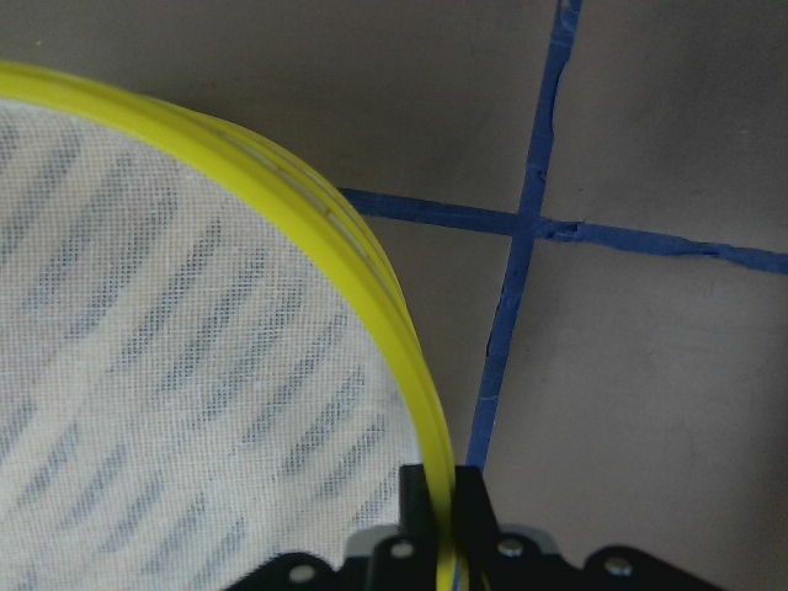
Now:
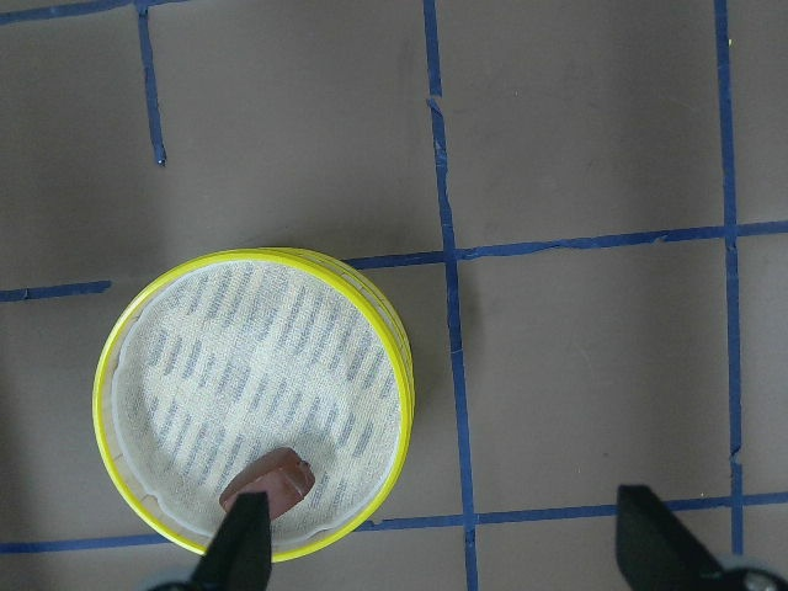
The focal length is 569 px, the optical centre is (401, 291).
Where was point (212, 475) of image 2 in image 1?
out of view
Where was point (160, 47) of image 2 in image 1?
out of view
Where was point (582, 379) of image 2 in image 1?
[676, 481]
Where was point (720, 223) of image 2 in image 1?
out of view
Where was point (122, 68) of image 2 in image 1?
out of view
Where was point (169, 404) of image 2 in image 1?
out of view
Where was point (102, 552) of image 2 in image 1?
out of view
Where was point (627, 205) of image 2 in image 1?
out of view
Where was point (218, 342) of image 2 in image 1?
out of view
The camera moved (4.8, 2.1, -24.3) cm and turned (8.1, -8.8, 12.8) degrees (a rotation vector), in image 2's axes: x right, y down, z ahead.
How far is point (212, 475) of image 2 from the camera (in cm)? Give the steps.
Same point in image 1: out of view, so can't triangulate
Estimated depth: about 42.7 cm
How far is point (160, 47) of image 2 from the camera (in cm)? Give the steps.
Same point in image 1: out of view, so can't triangulate
Estimated depth: about 47.8 cm
